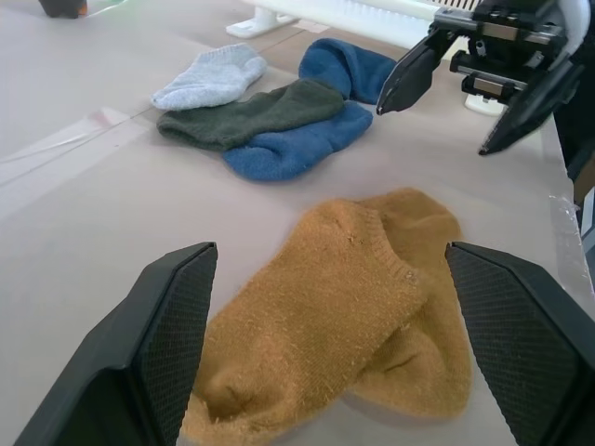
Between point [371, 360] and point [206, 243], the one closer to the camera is point [206, 243].
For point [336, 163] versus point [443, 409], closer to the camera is point [443, 409].
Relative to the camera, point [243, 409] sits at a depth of 0.14m.
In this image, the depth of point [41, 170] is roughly 0.26m.
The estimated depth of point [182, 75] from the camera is 0.38m.
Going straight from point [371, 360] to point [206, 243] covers 0.11m.
